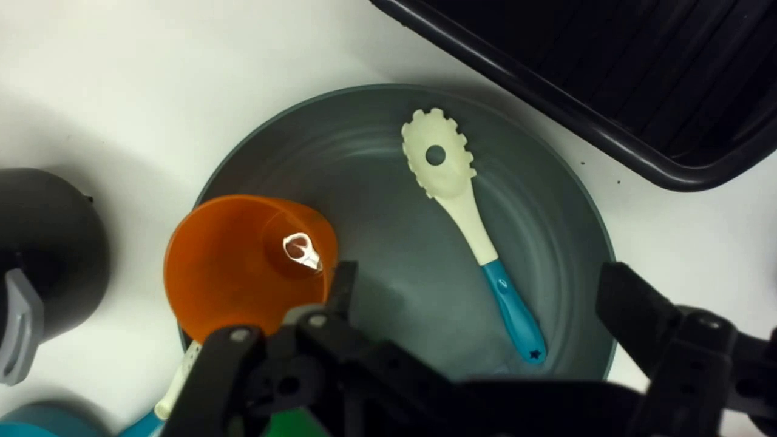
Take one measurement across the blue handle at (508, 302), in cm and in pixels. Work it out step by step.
Real span ≈ 7.0 cm
Opposite edges: (488, 263), (540, 362)
Apparent span = √((540 - 488)² + (362 - 263)²) = 112 px
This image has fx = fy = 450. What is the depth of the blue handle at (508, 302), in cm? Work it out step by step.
Depth = focal length · real span / apparent span = 450 · 7.0 / 112 = 28.1 cm
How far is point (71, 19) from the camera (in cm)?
27.8
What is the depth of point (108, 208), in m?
0.295
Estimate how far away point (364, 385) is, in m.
0.090
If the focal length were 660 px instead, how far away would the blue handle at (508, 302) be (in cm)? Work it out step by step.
Depth = focal length · real span / apparent span = 660 · 7.0 / 112 = 41.2 cm
